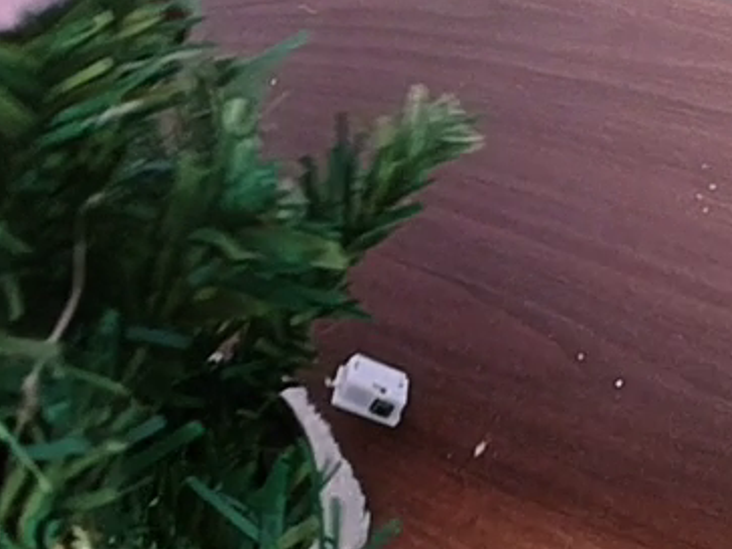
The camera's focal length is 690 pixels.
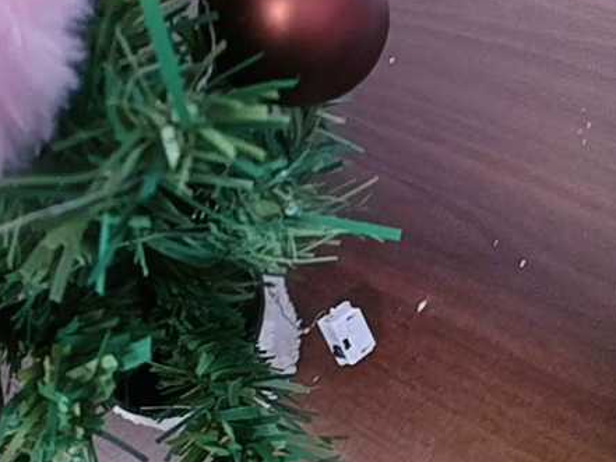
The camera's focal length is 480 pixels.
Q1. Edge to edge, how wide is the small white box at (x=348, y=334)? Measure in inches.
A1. 0.9 inches

